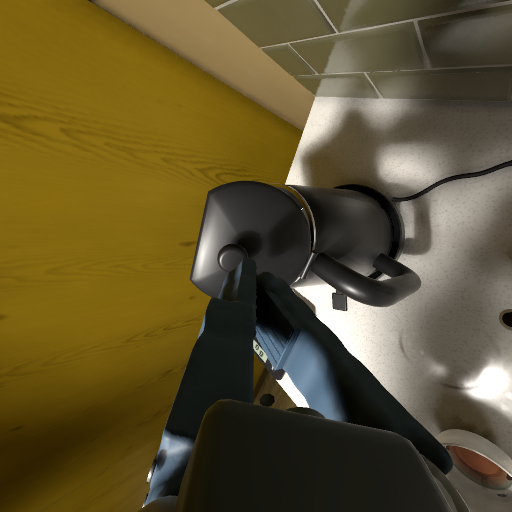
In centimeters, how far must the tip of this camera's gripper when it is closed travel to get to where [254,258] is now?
3.6

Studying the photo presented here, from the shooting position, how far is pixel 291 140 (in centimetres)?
75.5

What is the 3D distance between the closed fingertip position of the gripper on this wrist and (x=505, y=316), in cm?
22.5

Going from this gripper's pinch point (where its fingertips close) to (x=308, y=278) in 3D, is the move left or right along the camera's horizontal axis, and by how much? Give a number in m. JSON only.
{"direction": "right", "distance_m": 0.060}

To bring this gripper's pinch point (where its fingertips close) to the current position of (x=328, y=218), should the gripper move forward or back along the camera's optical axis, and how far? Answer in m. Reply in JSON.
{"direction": "forward", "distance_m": 0.067}

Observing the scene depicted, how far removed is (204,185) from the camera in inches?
24.77

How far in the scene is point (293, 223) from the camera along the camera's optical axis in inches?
6.93

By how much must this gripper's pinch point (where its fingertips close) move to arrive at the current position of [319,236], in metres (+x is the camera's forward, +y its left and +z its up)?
(0.056, -0.065, 0.036)

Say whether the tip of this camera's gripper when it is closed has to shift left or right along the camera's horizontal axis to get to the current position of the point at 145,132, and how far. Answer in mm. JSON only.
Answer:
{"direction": "left", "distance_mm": 246}

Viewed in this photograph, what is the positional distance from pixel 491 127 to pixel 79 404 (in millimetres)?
1217

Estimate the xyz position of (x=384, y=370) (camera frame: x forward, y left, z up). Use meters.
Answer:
(0.356, -0.217, -0.193)

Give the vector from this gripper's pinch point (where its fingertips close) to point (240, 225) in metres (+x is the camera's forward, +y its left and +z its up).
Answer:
(0.019, 0.009, 0.042)

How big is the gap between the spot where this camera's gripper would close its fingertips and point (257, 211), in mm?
55

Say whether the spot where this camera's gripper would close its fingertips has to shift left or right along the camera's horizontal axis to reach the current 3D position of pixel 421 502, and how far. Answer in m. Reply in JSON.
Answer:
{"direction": "right", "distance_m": 0.022}

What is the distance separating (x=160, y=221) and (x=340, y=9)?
1.800 feet

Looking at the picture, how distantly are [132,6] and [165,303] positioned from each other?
0.71 metres

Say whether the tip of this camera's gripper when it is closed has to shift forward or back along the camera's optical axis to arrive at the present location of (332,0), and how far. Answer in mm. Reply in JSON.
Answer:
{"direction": "forward", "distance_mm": 38}

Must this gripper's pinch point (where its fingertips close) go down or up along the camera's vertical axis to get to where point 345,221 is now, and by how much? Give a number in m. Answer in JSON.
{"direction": "up", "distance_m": 0.056}

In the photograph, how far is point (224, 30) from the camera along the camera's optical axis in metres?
0.30

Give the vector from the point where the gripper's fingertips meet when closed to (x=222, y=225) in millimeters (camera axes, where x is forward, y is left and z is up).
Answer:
(19, 23, 42)
